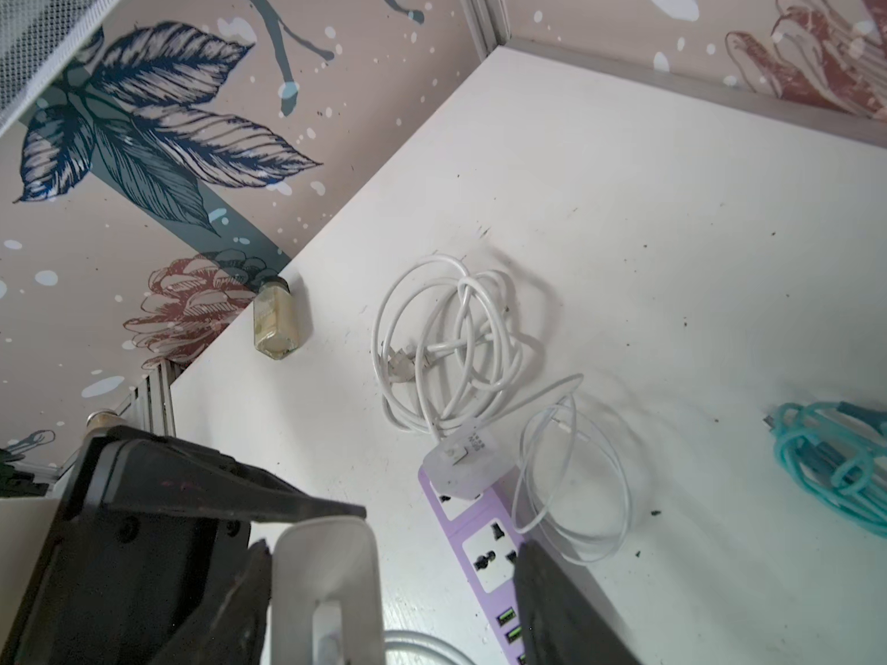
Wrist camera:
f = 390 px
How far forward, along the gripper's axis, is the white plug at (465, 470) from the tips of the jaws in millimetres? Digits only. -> 128
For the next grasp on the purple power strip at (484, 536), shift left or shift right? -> right
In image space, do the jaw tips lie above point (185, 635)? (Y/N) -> Y.
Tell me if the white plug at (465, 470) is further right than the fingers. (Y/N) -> Y.
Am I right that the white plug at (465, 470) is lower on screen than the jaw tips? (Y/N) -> N.
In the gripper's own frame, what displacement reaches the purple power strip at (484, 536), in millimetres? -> right: 63, down: 154, forward: 128
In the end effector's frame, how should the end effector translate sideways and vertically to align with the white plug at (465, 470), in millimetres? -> right: 45, down: 95
